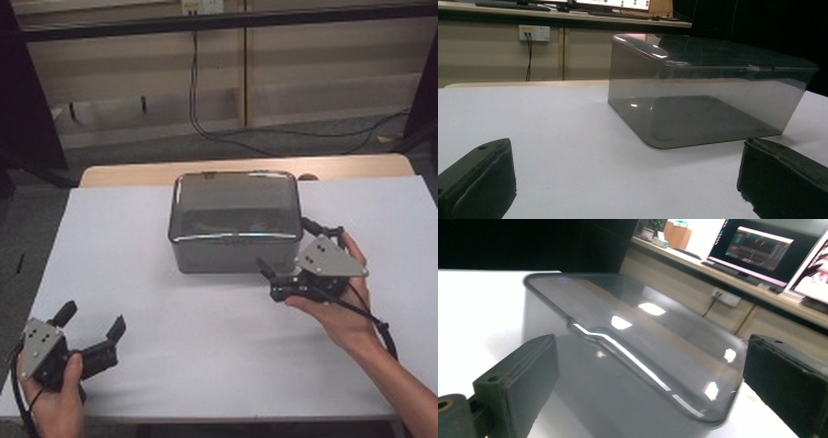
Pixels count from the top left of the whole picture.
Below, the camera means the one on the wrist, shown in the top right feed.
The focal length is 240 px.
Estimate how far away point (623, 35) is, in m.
0.34
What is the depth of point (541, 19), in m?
1.31
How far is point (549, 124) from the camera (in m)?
0.31
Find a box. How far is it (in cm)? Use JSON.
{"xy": [705, 96], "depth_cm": 25.7}
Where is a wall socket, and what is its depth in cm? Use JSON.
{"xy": [534, 33], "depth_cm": 133.7}
